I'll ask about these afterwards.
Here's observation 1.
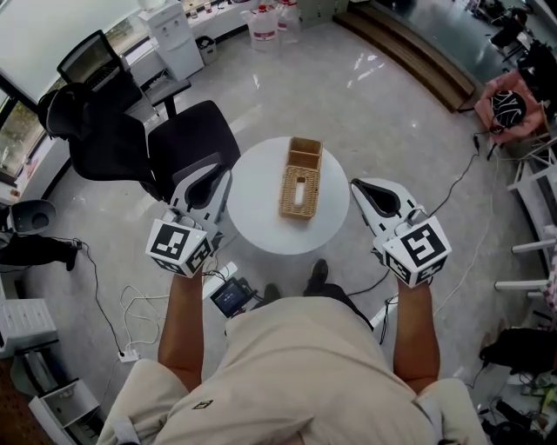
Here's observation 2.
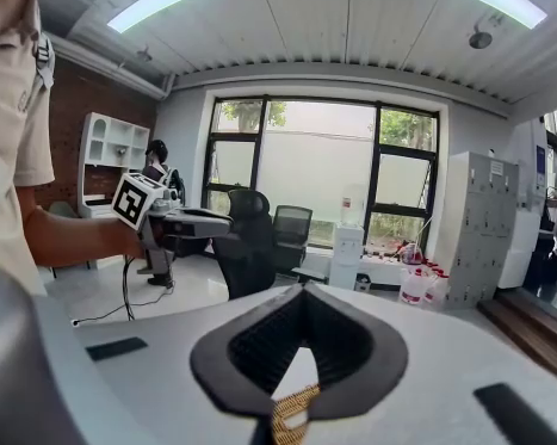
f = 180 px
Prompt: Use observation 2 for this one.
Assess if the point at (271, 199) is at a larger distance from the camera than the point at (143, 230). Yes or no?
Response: yes

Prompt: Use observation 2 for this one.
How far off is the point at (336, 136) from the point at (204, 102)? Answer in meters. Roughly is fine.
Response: They're about 2.2m apart.

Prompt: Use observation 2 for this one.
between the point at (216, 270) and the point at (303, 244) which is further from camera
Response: The farther one is the point at (216, 270).

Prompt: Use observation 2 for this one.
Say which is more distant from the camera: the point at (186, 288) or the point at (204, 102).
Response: The point at (204, 102) is the farther one.

